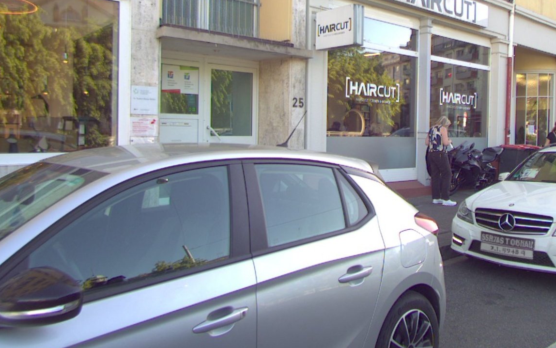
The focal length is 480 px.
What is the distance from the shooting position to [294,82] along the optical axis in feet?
25.0

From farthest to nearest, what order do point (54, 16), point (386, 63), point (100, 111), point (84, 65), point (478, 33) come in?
point (386, 63), point (478, 33), point (54, 16), point (84, 65), point (100, 111)

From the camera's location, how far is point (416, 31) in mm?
9909

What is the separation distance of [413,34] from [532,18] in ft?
15.5

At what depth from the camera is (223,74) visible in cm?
927

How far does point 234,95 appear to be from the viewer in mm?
8970

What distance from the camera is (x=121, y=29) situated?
6061mm

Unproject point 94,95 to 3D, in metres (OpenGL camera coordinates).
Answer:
(-2.80, 1.17, -7.55)

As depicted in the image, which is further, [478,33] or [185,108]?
[478,33]

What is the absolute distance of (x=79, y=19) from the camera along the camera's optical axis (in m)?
8.08

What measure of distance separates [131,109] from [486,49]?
30.4ft

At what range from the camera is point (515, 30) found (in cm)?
1151

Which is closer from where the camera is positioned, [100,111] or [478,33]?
[100,111]

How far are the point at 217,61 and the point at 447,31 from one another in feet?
18.3

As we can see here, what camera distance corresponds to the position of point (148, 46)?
6.19 meters

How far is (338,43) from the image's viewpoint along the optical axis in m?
7.38

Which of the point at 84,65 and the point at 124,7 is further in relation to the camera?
the point at 84,65

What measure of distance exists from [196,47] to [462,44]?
340 inches

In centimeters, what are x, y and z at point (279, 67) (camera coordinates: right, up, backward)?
(2, 170, -784)

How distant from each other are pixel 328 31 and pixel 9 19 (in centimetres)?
869

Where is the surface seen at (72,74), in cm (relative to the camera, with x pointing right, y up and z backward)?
(-356, 168, -856)

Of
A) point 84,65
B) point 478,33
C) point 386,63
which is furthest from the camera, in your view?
point 386,63

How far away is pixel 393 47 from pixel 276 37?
109 inches
